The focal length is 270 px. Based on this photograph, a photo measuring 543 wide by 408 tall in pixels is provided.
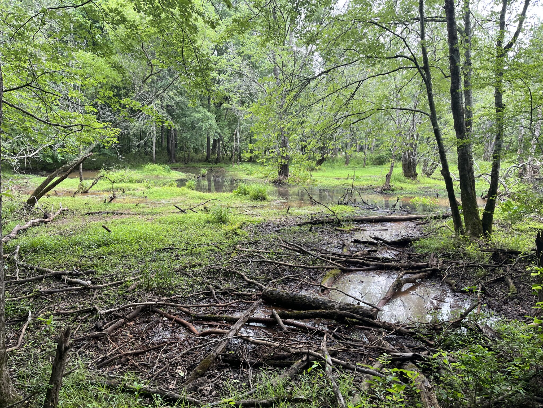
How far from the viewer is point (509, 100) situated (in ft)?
20.8

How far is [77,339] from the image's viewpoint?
341 centimetres

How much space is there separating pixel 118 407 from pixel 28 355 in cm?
160

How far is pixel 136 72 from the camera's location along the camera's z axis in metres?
22.9

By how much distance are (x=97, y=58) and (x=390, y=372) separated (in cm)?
1747

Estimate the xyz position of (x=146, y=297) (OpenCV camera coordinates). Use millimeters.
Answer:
(-2076, 1556, 4480)

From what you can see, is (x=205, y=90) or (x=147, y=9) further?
(x=205, y=90)

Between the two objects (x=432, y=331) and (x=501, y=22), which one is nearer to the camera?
(x=432, y=331)

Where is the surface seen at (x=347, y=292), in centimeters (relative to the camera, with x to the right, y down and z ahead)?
(152, 175, 535)

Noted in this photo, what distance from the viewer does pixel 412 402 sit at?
7.98 feet

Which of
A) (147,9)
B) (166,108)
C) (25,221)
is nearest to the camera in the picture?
(147,9)

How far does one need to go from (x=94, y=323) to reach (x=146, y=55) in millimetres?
6459

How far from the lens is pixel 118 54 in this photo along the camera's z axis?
20781 millimetres

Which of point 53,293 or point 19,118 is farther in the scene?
point 19,118

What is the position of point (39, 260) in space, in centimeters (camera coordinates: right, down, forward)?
(-486, 117, 564)

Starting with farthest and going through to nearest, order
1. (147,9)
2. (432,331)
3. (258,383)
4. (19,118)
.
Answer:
(19,118)
(147,9)
(432,331)
(258,383)

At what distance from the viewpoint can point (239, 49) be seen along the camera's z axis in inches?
806

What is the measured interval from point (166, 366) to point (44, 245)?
17.9ft

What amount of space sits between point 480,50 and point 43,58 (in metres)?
11.0

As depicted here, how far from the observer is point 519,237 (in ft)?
22.7

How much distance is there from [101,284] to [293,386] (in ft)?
12.6

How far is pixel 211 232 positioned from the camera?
329 inches

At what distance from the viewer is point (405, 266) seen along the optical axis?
606 cm
